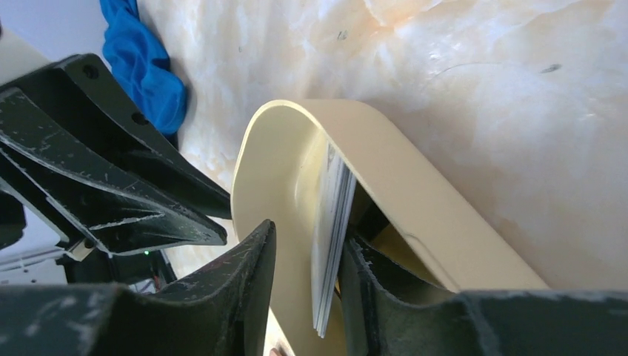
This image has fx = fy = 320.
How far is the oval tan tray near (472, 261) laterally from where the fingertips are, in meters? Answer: right 0.047 meters
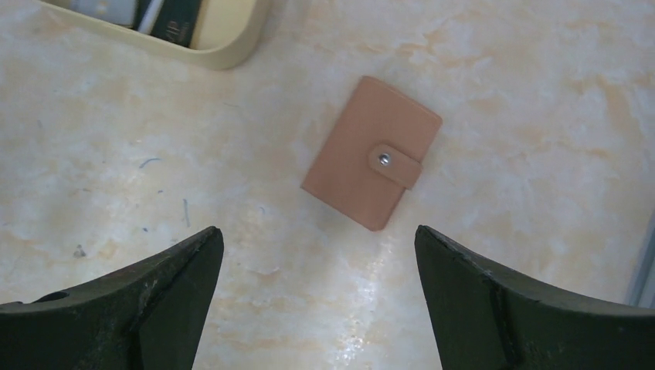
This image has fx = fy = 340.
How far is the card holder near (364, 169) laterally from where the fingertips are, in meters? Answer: right 0.033 meters
